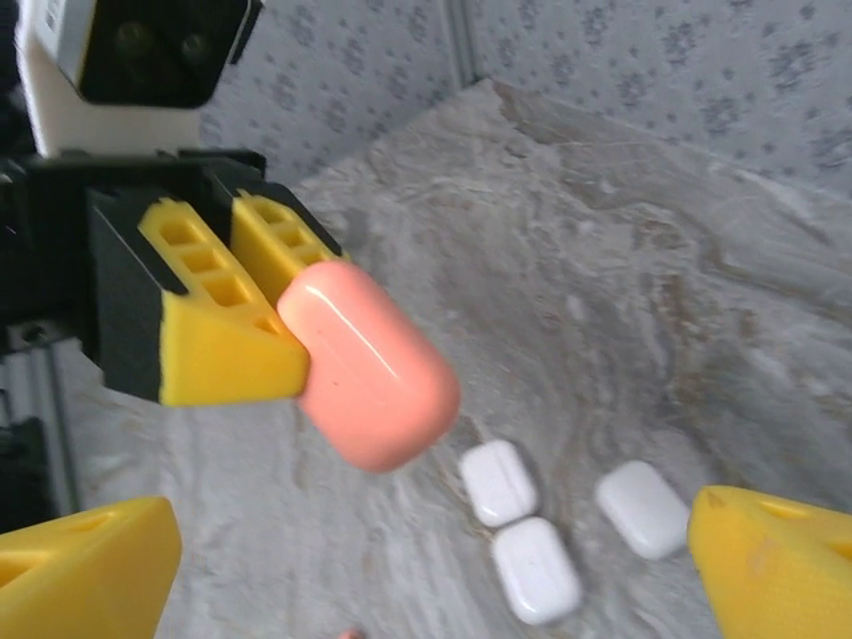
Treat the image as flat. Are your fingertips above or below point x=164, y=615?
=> Above
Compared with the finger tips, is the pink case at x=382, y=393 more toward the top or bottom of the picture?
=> Top
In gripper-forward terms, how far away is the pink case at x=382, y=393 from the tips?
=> About 4.5 cm
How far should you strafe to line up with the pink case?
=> 1.3 cm left
